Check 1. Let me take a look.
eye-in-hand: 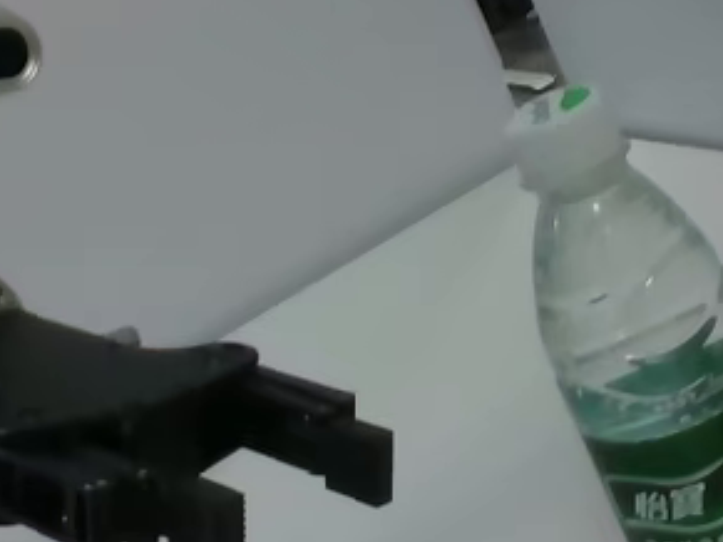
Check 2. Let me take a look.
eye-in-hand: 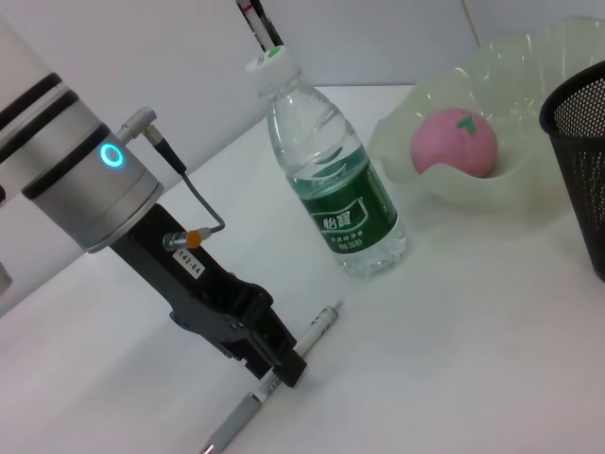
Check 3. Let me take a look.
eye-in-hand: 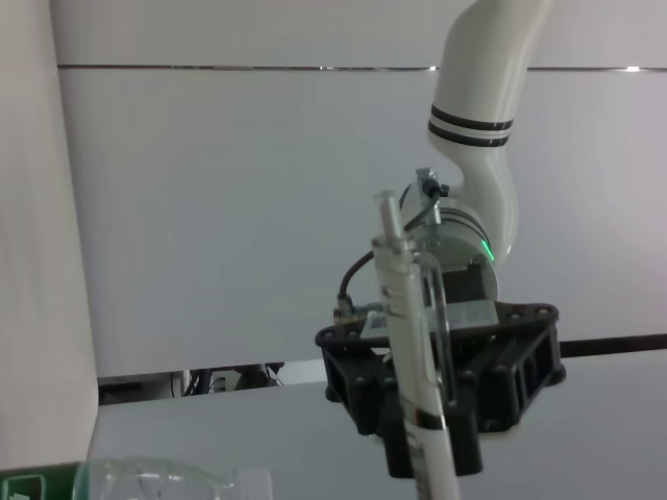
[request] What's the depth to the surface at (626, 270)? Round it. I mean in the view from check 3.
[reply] 95 cm from the camera.
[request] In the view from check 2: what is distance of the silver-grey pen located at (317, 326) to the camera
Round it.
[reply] I'd estimate 42 cm.
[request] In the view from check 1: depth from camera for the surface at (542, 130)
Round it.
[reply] That's 42 cm.
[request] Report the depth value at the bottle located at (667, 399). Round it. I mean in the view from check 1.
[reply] Looks like 44 cm.
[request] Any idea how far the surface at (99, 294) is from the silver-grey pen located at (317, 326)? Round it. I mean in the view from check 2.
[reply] Around 37 cm.
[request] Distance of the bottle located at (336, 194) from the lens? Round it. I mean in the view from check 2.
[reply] Looks like 40 cm.
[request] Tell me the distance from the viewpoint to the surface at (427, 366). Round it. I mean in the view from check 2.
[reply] Somewhere near 35 cm.
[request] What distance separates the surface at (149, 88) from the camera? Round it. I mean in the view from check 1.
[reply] It's about 90 cm away.
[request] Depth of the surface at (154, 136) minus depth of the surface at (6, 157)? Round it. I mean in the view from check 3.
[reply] The surface at (154, 136) is 26 cm farther back.
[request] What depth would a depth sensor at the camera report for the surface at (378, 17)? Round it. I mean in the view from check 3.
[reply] 75 cm from the camera.
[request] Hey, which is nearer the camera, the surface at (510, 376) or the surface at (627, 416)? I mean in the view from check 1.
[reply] the surface at (627, 416)
